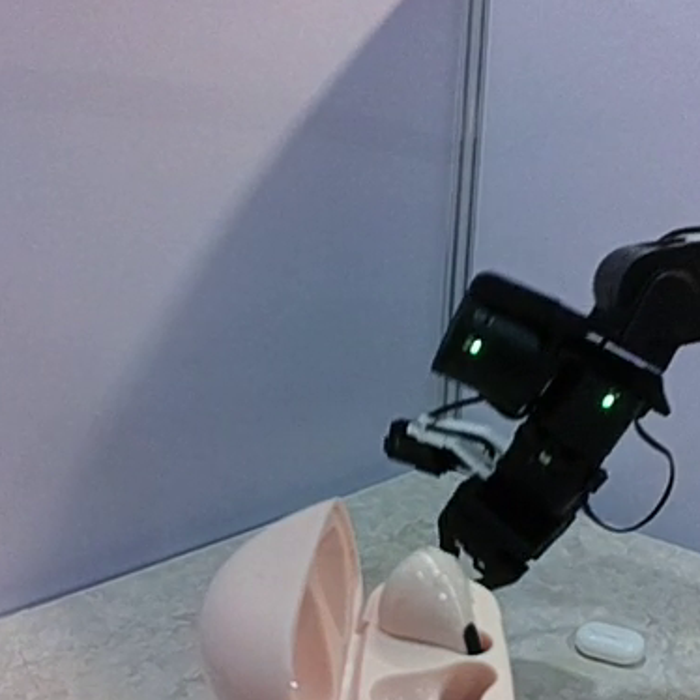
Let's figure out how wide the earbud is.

0.013 m

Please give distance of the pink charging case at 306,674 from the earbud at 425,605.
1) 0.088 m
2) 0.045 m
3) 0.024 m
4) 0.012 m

3

